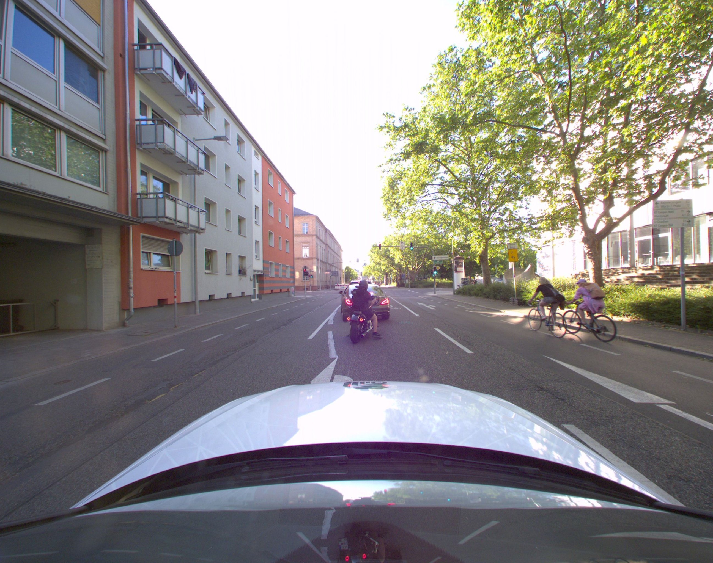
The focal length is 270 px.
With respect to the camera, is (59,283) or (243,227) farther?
(243,227)

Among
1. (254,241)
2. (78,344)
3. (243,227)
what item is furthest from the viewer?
(254,241)

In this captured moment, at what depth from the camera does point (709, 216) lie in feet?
55.7

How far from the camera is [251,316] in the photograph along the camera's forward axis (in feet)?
43.2

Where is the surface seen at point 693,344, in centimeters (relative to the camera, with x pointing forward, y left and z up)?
(591, -736, -141)

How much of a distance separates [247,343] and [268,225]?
60.9 feet

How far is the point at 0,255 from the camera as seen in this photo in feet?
29.8

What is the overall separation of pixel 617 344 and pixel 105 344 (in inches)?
518

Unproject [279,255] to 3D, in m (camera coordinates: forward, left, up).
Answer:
(26.31, 8.14, 2.38)

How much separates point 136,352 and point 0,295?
732 centimetres

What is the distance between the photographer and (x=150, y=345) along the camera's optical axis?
7.36 m

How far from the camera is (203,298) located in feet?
46.2

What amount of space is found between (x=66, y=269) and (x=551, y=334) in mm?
15609

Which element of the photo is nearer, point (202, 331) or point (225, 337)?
point (225, 337)

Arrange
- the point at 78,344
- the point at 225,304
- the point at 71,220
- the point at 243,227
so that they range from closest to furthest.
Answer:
the point at 78,344 < the point at 71,220 < the point at 225,304 < the point at 243,227

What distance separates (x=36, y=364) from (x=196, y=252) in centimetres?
838

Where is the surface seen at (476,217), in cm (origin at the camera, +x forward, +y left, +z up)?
(1683, -727, 386)

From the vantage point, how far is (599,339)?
700cm

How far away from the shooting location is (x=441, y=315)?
38.3 feet

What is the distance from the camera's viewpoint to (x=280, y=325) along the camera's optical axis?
10.0 m

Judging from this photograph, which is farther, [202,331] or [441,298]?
[441,298]

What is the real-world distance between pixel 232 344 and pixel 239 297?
12.7 m

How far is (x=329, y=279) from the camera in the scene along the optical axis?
63750 mm
